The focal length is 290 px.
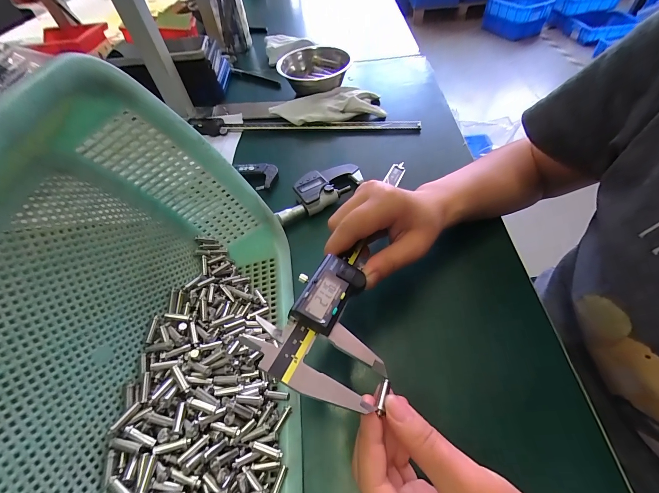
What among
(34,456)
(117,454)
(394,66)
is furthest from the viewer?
(394,66)

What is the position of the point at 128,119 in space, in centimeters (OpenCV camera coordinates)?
(-13.7, -8.7, 19.9)

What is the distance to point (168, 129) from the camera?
21.5 centimetres

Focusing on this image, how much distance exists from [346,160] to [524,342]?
1.099 feet

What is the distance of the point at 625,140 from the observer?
200 mm

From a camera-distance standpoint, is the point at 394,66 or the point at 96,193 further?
the point at 394,66

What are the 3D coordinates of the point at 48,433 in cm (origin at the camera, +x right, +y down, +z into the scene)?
(-15.2, 10.1, 15.8)

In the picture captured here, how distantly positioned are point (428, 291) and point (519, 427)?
0.532ft

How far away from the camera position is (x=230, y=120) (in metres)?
0.47

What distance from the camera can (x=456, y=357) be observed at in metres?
0.34

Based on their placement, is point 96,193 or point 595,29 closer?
point 96,193

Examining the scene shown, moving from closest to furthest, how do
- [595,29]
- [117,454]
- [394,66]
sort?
[117,454] < [394,66] < [595,29]

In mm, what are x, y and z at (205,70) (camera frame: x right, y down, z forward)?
(-197, -280, 466)

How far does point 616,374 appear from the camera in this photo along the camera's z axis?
8.39 inches

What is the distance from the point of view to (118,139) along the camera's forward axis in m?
0.21

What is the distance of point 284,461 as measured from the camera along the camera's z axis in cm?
20.5

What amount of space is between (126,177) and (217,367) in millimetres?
168

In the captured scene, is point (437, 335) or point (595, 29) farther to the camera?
point (595, 29)

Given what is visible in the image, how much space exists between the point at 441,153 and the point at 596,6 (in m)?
2.26

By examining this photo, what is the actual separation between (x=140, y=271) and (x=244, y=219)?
10.2cm

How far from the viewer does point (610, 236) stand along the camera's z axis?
20.7cm

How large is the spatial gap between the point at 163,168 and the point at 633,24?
105.15 inches

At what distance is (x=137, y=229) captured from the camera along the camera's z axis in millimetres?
232
